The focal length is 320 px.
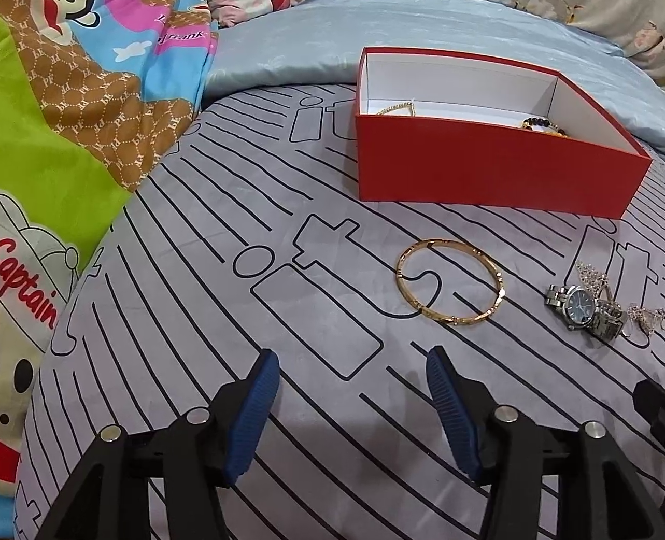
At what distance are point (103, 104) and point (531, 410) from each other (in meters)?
0.475

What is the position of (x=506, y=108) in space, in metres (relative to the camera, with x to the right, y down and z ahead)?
(0.197, -0.188, 0.293)

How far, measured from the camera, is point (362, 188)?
0.675 feet

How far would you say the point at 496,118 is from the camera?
282 millimetres

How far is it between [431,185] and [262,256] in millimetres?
117

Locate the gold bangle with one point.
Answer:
(449, 288)

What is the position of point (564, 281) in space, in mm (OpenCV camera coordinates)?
(143, 7, 159)

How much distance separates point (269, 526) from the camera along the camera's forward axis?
0.104 meters

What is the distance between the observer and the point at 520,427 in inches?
2.53

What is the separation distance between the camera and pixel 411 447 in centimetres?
12.1

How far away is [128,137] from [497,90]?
0.445 meters

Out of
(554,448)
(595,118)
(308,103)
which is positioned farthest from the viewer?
(308,103)

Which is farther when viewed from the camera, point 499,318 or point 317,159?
point 317,159

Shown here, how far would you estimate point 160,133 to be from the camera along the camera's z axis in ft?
1.075

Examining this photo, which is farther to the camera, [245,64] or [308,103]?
[245,64]

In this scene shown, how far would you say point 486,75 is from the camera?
26.9 cm

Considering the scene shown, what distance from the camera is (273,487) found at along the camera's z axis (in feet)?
0.379

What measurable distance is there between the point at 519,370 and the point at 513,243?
3.33 inches
